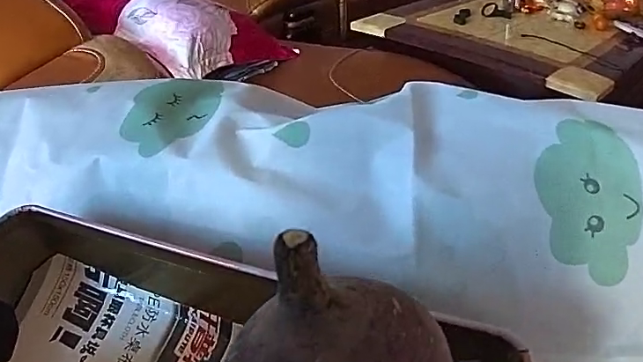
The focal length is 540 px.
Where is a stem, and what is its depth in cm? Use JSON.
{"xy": [306, 290], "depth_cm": 9.3}
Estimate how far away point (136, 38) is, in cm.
115.8
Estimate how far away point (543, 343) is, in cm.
18.2
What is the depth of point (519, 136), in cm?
19.5
